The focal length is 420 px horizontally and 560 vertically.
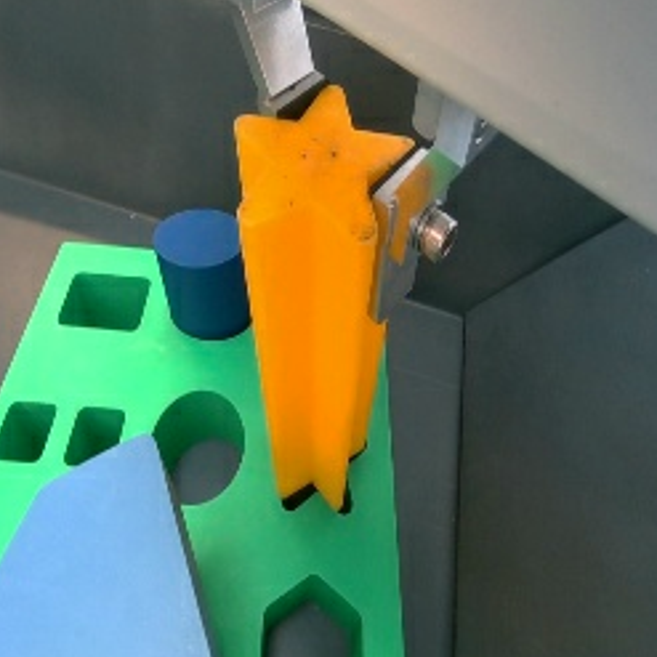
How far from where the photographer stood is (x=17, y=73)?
1.114 ft

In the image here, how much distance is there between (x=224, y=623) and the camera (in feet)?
0.639

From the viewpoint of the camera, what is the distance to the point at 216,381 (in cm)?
25.3

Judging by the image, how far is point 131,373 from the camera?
24.9 cm

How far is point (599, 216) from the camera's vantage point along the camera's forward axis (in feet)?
0.964

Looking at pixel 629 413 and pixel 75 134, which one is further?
pixel 75 134

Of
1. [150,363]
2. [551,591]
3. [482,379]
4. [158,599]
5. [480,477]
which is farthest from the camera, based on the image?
[482,379]

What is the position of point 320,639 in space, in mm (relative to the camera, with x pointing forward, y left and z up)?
(232, 5, -131)

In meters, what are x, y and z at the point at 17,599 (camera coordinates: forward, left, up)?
(0.104, 0.080, -0.052)

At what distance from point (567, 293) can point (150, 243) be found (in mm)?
336

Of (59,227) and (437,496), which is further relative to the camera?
(59,227)

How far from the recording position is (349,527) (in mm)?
221

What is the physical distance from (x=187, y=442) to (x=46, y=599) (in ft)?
0.554

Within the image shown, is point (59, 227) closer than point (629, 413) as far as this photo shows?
No

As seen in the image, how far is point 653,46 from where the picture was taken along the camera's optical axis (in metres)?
0.057

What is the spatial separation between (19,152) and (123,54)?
144 millimetres

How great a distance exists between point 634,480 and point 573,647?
71mm

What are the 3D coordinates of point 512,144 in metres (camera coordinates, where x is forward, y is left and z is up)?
(0.287, -0.127, 0.095)

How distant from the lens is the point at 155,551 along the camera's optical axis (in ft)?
0.369

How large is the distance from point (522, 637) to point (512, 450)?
3.26 inches

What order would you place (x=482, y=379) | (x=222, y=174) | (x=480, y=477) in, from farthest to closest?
(x=222, y=174), (x=482, y=379), (x=480, y=477)

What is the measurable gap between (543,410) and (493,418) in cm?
3.5

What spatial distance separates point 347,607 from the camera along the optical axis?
209 millimetres
